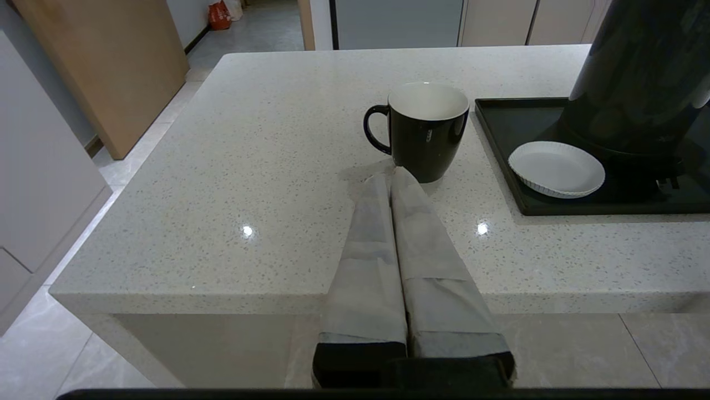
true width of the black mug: 10 centimetres.
